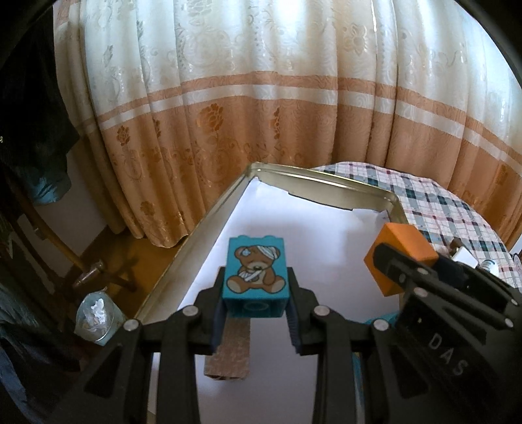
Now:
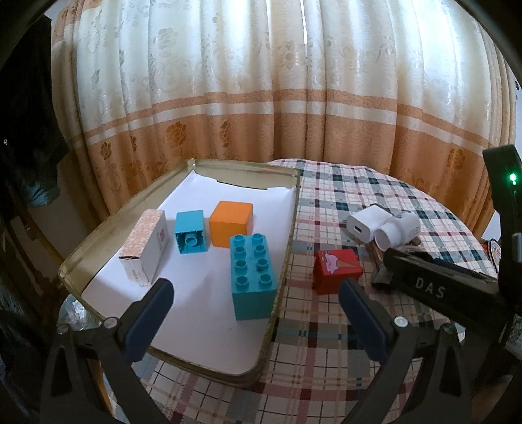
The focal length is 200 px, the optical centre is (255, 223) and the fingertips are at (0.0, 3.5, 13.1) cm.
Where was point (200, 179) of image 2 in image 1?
[267, 189]
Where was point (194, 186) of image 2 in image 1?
[260, 197]
